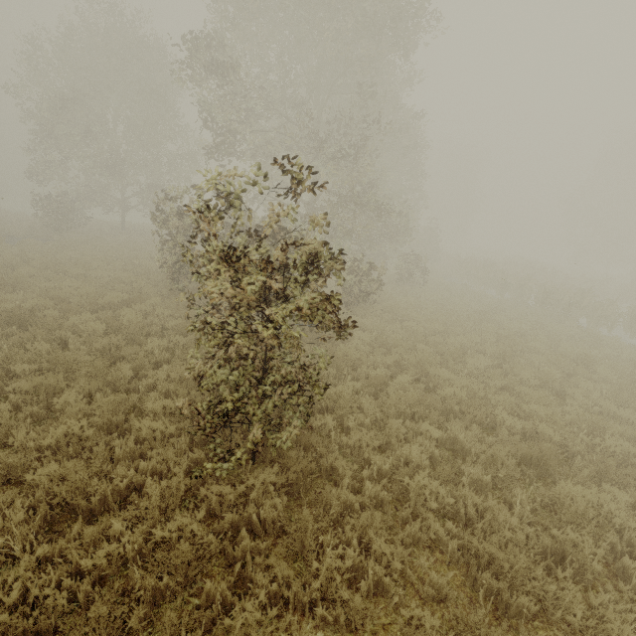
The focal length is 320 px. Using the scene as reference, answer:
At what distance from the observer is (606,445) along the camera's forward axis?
6.06 meters

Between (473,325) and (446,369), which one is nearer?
(446,369)

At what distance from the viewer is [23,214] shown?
1188 inches

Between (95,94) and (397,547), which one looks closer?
(397,547)

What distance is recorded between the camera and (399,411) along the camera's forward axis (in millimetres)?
6812

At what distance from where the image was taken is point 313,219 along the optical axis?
3453 mm

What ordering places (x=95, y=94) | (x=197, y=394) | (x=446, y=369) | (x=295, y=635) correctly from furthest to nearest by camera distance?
(x=95, y=94)
(x=446, y=369)
(x=197, y=394)
(x=295, y=635)

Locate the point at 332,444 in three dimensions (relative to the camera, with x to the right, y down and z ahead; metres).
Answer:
(0.26, 2.26, 5.66)

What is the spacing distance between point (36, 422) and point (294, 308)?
5642 mm

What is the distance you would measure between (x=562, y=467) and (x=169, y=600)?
270 inches

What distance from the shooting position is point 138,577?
3.21 meters

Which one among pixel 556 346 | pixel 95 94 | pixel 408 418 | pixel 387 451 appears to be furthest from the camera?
pixel 95 94

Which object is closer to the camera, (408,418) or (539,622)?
(539,622)

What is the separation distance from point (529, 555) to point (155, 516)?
4.65 metres

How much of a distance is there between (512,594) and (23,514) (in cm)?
569

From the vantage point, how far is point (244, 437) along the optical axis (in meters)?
5.71

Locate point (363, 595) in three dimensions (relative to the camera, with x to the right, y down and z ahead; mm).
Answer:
(491, 3016, 3453)

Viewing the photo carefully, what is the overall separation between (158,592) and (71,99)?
25915mm

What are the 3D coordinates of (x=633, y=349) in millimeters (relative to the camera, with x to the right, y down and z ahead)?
(12898, 1280, 13000)

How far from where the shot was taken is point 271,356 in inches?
198

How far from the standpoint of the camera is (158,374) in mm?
6930
